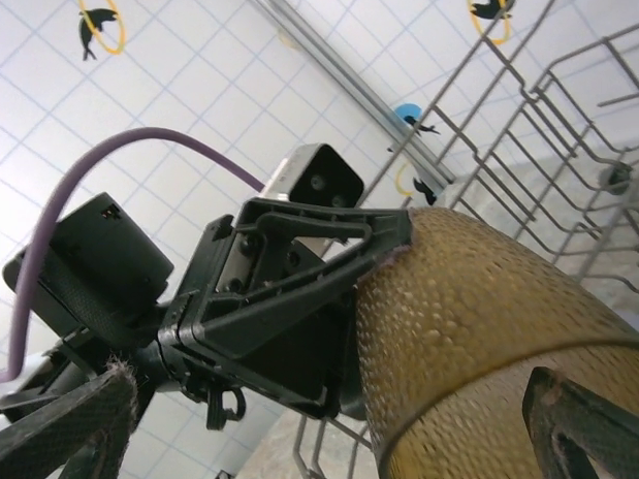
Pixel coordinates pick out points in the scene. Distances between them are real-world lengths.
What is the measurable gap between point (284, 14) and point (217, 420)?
0.737 metres

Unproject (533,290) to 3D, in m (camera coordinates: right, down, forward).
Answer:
(0.049, 0.012, 0.093)

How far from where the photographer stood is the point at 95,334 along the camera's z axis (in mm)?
224

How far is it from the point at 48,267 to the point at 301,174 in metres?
0.131

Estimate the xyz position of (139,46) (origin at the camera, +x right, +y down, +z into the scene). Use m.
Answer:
(-0.309, -0.331, 0.691)

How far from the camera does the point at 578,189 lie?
515 millimetres

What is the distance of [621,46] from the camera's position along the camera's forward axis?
441 millimetres

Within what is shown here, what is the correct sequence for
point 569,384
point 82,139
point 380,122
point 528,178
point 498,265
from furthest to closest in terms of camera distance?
point 380,122 → point 82,139 → point 528,178 → point 498,265 → point 569,384

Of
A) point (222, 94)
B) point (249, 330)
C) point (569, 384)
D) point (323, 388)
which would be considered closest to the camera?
point (569, 384)

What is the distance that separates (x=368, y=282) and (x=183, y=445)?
2.451 ft

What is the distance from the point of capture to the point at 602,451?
0.222ft

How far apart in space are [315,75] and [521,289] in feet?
2.543

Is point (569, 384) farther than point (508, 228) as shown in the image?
No

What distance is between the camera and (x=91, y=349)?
224 mm

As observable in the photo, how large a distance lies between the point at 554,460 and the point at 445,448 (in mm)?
22

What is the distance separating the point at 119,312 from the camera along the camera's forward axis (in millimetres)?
204

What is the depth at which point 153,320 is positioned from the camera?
21.7 centimetres

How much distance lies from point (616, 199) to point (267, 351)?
472 millimetres

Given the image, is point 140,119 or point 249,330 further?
point 140,119

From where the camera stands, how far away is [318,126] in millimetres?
797

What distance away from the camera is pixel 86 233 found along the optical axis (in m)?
0.196

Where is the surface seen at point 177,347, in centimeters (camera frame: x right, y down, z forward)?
(-5.6, 4.2, 15.7)

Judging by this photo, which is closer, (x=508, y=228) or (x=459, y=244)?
(x=459, y=244)
